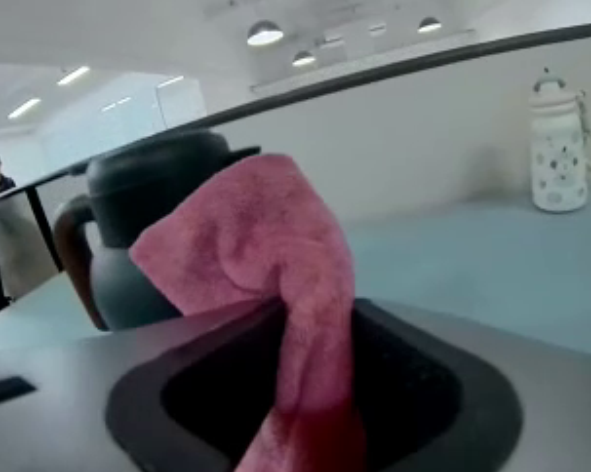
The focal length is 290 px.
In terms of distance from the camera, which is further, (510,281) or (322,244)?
(510,281)

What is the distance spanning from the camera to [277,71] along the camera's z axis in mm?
6079

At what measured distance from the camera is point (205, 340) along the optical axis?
0.269ft

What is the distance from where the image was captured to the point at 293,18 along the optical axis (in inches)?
206.00

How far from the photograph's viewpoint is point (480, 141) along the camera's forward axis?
42.1 centimetres

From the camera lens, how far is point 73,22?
7.196 ft

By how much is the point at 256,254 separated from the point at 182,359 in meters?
0.044

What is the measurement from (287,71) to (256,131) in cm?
658.6

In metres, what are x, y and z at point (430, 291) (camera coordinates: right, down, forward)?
(0.145, 0.066, 0.313)

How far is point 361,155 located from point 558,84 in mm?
318

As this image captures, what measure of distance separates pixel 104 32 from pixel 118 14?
343 mm

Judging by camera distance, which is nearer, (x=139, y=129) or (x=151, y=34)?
(x=151, y=34)

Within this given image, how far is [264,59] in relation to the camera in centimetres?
600.9

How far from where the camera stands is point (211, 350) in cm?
7.9

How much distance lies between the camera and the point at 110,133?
5.469 meters

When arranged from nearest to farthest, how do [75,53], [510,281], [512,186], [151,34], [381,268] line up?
[510,281], [381,268], [512,186], [75,53], [151,34]

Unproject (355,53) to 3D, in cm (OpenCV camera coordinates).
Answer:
(130.6, -392.9, 545.7)

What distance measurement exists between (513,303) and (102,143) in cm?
716.9

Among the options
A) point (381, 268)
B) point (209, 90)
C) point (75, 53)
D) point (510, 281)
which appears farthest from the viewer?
point (209, 90)

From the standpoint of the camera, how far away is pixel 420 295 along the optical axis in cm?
31.4

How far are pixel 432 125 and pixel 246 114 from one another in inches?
12.72

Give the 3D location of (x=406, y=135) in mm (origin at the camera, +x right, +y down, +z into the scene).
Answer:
(185, -160, 444)

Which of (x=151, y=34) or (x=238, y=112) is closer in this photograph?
(x=238, y=112)
